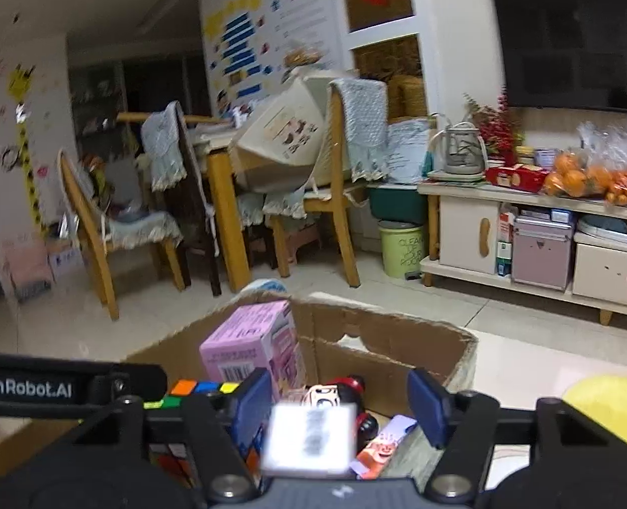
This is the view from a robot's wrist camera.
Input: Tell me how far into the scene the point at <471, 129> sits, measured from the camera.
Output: I'd estimate 46.8 in.
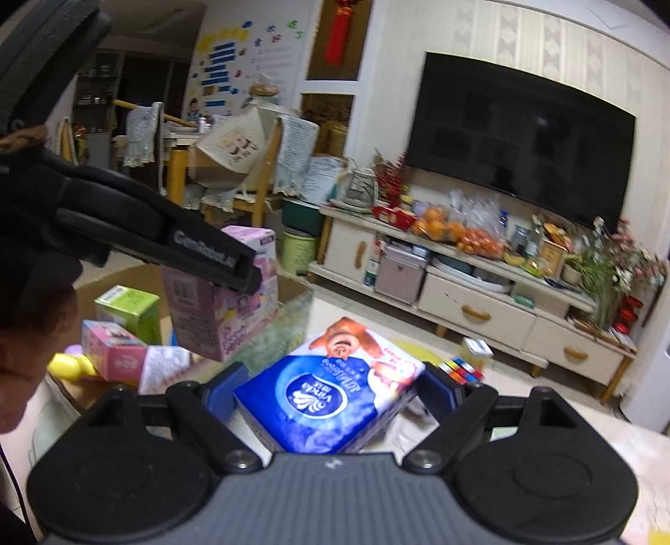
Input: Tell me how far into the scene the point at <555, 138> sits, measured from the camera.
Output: I'd estimate 38.9 in.
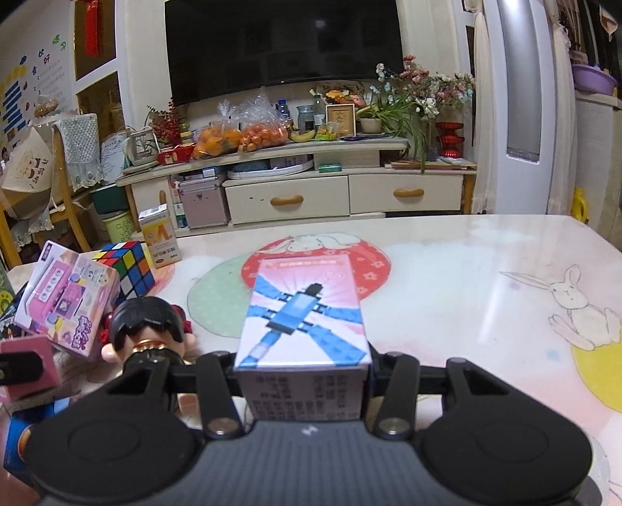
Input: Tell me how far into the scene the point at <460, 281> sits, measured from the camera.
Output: I'd estimate 8.4 in.
